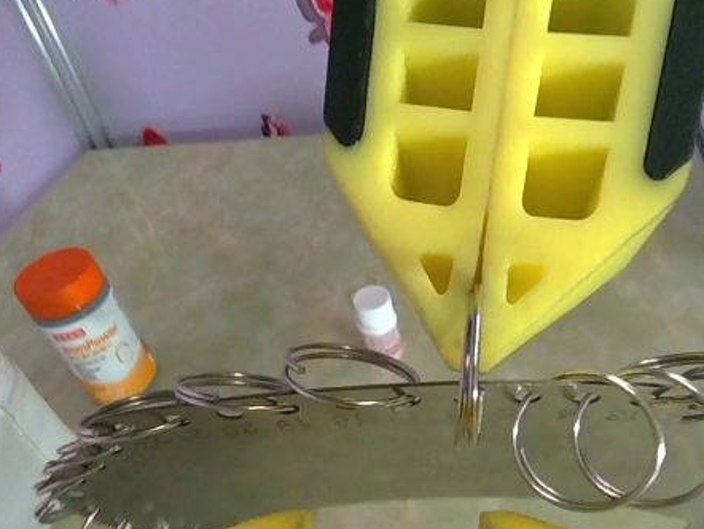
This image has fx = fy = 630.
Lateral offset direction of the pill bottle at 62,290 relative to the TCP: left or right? left
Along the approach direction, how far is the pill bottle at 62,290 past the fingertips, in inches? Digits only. 10.6
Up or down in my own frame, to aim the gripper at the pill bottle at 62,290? down
